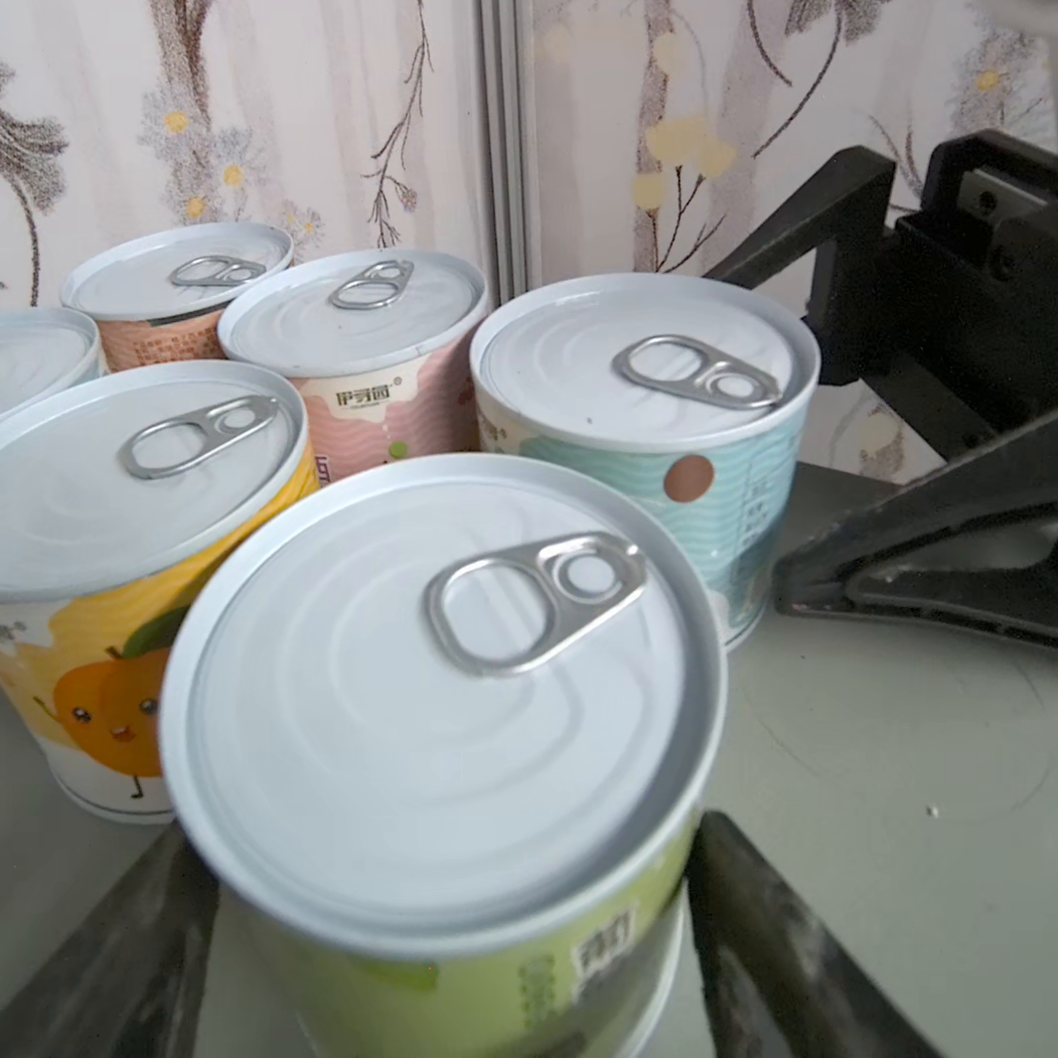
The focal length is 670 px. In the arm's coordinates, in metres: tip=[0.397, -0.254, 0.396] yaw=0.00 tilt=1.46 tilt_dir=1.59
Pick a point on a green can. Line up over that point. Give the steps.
Green can: at (447, 683)
Going straight down, the gripper lands at: (446, 836)
Gap right in the image ≈ 0.003 m
Gap up in the image ≈ 0.006 m
Image right, in the arm's axes = (cos(yaw), sin(yaw)) = (cos(0.00), sin(0.00)) = (1.000, 0.000)
Image up, in the arm's axes = (-sin(yaw), cos(yaw)) = (0.000, 1.000)
Move = gap right · image right + gap up · image up = 0.003 · (1.000, 0.000) + 0.006 · (0.000, 1.000) = (0.003, 0.006) m
Goal = tip + move = (0.397, -0.254) + (0.003, 0.006) = (0.400, -0.248) m
Distance to move = √(0.003² + 0.006²) = 0.007 m
Lined up already (within 0.02 m)? 0.007 < 0.02, so yes
